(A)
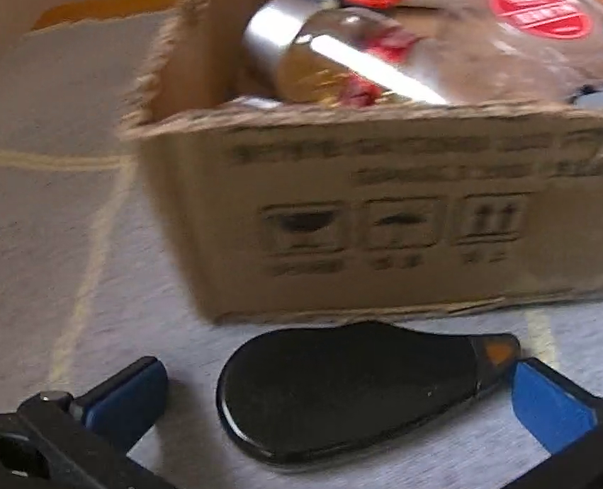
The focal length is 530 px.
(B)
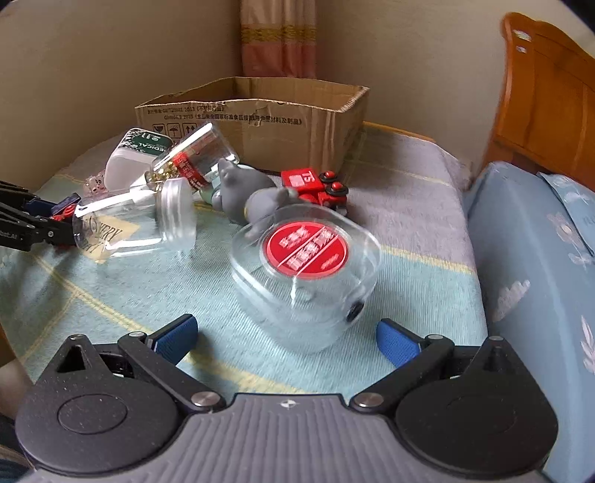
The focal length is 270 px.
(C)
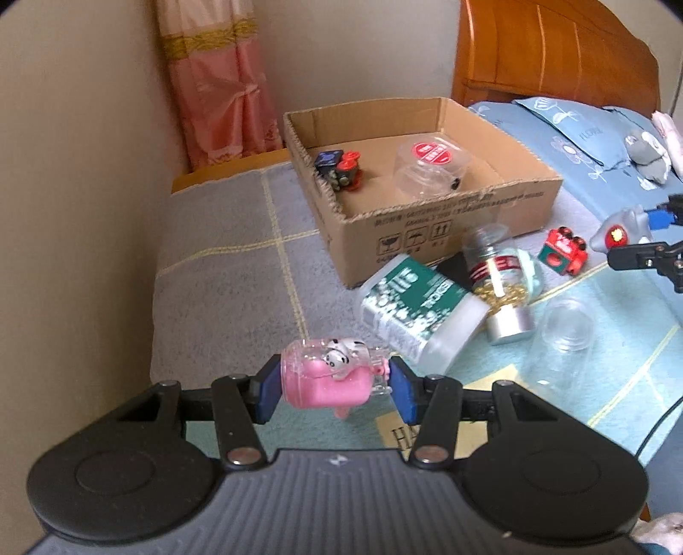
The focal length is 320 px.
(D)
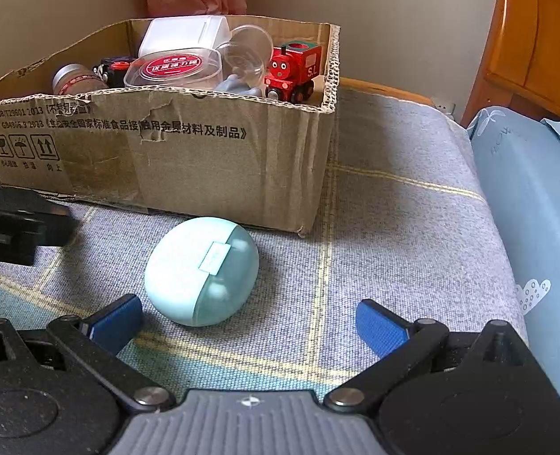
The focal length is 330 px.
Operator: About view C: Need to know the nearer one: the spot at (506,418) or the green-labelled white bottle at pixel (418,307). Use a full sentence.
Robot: In the depth comparison of the spot at (506,418) and the green-labelled white bottle at pixel (418,307), the closer one is the spot at (506,418).
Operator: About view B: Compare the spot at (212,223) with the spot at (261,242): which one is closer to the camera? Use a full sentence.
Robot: Of the two, the spot at (212,223) and the spot at (261,242), the one nearest the camera is the spot at (261,242).
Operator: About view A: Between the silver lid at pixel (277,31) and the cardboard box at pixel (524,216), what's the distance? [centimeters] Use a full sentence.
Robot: The real-world distance between the silver lid at pixel (277,31) and the cardboard box at pixel (524,216) is approximately 10.8 centimetres.
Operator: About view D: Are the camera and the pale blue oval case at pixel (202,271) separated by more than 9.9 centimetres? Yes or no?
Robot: yes
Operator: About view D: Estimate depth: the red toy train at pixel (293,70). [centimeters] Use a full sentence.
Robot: The picture puts the red toy train at pixel (293,70) at a depth of 24.2 centimetres.
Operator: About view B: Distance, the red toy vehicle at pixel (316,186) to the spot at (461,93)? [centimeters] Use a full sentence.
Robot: The distance of the red toy vehicle at pixel (316,186) from the spot at (461,93) is about 102.6 centimetres.
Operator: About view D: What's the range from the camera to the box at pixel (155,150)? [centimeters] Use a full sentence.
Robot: The estimated depth of the box at pixel (155,150) from the camera is 15.3 centimetres.
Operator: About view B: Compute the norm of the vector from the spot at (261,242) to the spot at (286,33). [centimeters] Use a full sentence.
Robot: The 3D distance between the spot at (261,242) and the spot at (286,33) comes to 81.1 centimetres.
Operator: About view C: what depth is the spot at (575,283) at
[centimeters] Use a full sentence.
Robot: The range from the camera to the spot at (575,283) is 27.3 centimetres.
